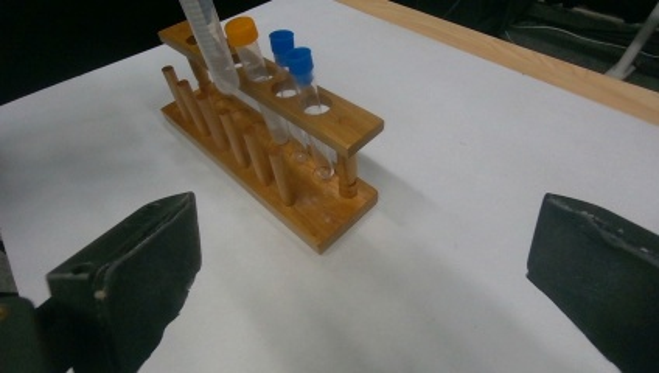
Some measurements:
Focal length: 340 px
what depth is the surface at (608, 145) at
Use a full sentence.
The distance from the camera to the surface at (608, 145) comes out to 30.6 cm.
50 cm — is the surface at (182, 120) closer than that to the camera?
yes
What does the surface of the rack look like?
It has a smooth, brown wood-grain surface.
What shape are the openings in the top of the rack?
Round
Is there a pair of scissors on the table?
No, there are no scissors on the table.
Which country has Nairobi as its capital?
Kenya
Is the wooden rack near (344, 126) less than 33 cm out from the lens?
yes
